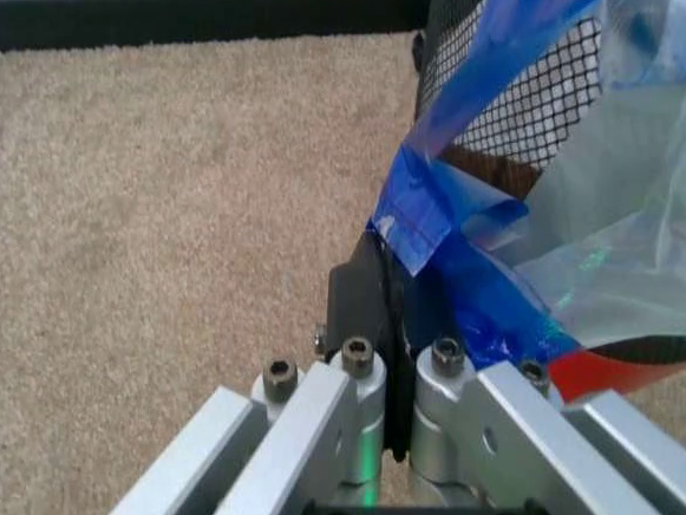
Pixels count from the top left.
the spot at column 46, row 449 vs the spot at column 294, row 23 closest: the spot at column 46, row 449
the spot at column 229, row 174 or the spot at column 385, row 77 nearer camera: the spot at column 229, row 174
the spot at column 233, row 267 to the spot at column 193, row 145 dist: 12 centimeters
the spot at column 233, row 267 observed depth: 34 centimeters
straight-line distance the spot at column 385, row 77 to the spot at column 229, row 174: 21 centimeters
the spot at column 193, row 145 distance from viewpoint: 39 centimeters
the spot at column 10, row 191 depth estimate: 34 centimeters
